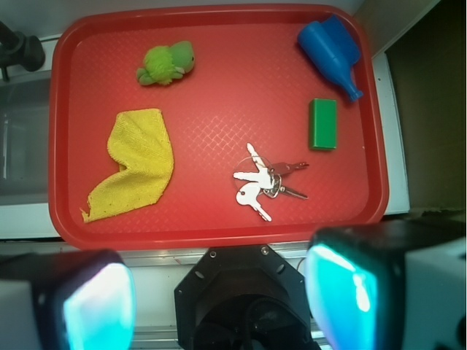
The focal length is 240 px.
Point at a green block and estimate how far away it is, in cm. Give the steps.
Pixel: (322, 124)
Endpoints: (309, 124), (336, 124)
Size in pixels = 336 - 309 = 27 px
Real size ≈ 3.3 cm
Distance = focal length · real size / size in pixels = 240 · 3.3 / 27 = 29.3 cm
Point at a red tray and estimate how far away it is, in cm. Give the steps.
Pixel: (220, 218)
Endpoints: (50, 133), (379, 119)
Size in pixels = √((379 - 50)² + (133 - 119)²) = 329 px
Real size ≈ 40.9 cm
Distance = focal length · real size / size in pixels = 240 · 40.9 / 329 = 29.8 cm
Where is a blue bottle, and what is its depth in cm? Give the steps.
Pixel: (332, 50)
Endpoints: (319, 71), (357, 44)
Size in pixels = √((357 - 319)² + (71 - 44)²) = 47 px
Real size ≈ 6.1 cm
Distance = focal length · real size / size in pixels = 240 · 6.1 / 47 = 31.1 cm
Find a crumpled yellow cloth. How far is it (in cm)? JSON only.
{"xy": [134, 165], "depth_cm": 26.9}
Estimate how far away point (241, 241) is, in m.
0.276
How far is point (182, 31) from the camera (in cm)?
31.1
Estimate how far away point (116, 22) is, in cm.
30.3
